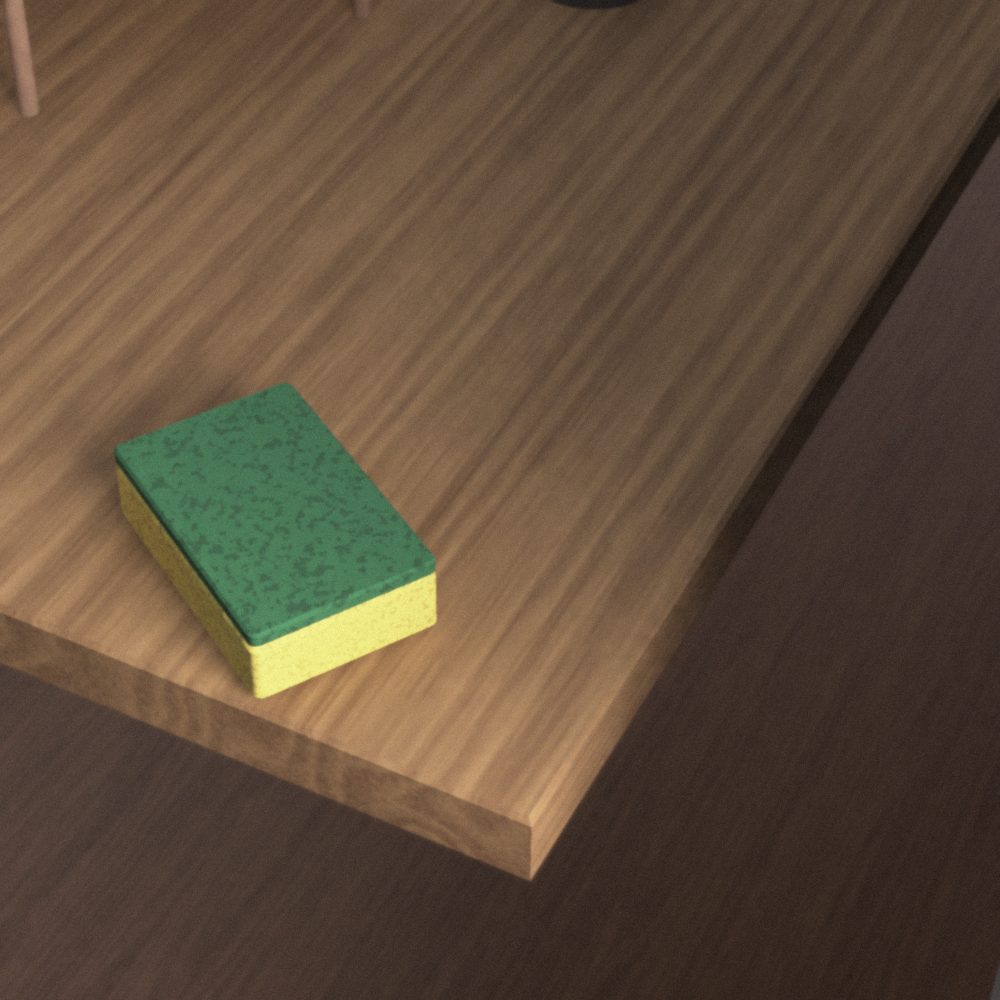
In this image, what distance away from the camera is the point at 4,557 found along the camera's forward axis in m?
0.809

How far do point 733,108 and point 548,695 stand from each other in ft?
1.082

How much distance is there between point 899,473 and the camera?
6.683ft

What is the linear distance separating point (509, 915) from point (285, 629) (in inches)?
39.13

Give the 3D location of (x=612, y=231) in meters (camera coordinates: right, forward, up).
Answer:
(0.043, 0.939, 0.103)

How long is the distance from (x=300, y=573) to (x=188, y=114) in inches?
11.76

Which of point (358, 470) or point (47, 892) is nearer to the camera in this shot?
point (358, 470)

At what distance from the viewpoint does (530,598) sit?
797 mm

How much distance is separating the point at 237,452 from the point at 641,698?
154 mm

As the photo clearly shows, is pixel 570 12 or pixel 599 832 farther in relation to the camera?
pixel 599 832

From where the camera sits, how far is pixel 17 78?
0.979m

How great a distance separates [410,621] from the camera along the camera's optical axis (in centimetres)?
77.8

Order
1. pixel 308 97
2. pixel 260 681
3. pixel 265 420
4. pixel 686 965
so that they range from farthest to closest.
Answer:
pixel 686 965
pixel 308 97
pixel 265 420
pixel 260 681

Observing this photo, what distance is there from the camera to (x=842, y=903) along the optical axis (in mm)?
1717

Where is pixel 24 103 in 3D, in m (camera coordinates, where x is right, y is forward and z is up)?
(-0.191, 0.987, 0.159)

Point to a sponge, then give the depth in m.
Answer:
(276,538), 0.774 m

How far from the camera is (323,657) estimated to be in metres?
0.766

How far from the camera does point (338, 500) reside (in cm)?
78.6
